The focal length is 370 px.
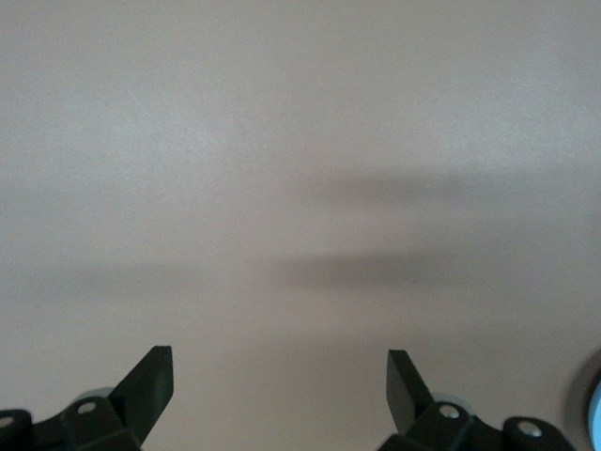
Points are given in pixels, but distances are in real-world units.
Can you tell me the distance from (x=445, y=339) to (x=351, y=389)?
0.119 meters

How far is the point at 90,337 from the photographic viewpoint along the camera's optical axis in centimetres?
38.7

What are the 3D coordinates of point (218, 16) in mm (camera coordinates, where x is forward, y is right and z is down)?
(336, -79, -198)

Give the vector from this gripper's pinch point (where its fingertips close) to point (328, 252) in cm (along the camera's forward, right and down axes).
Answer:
(21.5, 3.6, -3.9)

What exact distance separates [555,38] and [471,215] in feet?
0.609

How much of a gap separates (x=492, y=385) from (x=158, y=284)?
39.0cm

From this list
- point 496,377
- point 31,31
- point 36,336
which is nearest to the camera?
point 31,31

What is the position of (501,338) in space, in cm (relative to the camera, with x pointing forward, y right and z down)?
(40.4, 22.2, 12.2)

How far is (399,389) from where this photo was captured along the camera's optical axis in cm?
12.8

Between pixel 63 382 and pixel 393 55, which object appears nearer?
pixel 393 55

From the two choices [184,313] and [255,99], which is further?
[184,313]

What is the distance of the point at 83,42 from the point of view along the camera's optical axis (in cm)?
33.6

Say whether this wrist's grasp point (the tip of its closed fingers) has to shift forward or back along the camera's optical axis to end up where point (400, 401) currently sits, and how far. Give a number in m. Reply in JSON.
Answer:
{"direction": "back", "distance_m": 0.037}

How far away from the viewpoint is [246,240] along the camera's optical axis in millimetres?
374

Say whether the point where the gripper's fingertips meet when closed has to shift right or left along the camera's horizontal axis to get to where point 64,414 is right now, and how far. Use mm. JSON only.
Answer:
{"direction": "left", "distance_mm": 58}

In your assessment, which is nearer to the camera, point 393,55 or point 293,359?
point 393,55

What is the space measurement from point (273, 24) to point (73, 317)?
360mm

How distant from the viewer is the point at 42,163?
354 millimetres

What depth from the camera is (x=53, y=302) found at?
1.243 feet

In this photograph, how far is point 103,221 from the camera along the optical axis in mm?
366

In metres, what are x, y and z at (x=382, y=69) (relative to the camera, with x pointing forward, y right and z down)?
(0.350, 0.076, -0.155)

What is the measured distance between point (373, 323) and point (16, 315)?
0.379 meters

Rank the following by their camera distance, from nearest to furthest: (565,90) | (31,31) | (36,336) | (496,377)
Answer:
(31,31) < (565,90) < (36,336) < (496,377)

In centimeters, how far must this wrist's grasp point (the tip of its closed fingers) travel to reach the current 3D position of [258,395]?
27.4

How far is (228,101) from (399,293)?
0.263m

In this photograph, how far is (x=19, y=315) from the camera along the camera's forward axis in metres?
0.380

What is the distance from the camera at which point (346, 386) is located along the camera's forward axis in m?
0.408
